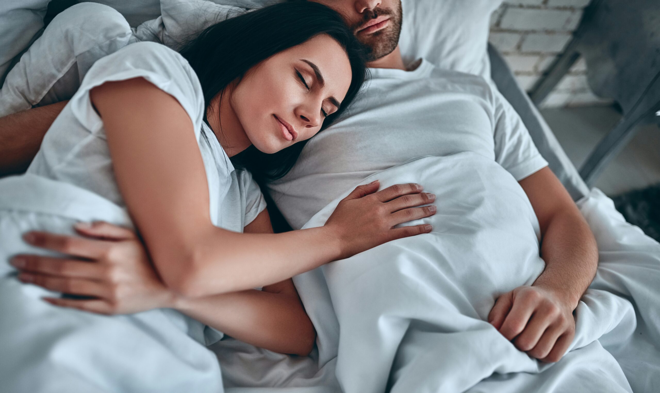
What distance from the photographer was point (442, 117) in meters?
1.04

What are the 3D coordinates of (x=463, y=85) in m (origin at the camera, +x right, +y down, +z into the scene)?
(0.42, -0.35, 1.18)

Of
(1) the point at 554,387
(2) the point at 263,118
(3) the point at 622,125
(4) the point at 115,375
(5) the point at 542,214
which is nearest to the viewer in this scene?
(4) the point at 115,375

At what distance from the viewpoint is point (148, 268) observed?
57 cm

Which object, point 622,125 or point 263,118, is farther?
point 622,125

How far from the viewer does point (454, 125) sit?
1029 mm

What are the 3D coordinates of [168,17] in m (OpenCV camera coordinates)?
(-0.40, -0.45, 0.93)

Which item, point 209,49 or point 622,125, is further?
point 622,125

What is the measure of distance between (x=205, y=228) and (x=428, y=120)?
70 cm

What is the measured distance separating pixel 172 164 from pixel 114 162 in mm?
101

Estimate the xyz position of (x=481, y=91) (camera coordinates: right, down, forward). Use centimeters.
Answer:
(48, -33, 117)

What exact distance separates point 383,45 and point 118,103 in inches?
31.2

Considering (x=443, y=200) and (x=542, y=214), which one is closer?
(x=443, y=200)

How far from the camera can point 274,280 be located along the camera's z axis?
2.14 feet

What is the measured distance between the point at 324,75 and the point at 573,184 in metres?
0.92

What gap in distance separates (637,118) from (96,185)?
170 cm

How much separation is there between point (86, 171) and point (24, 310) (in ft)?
0.73

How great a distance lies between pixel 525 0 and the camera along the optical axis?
5.45 ft

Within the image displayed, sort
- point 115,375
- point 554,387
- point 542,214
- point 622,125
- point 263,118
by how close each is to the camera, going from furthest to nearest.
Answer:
point 622,125
point 542,214
point 263,118
point 554,387
point 115,375

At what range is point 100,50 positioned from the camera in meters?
0.79

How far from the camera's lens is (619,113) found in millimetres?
2316

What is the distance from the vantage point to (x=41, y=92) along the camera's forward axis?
811 mm

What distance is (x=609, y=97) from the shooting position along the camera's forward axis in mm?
1486
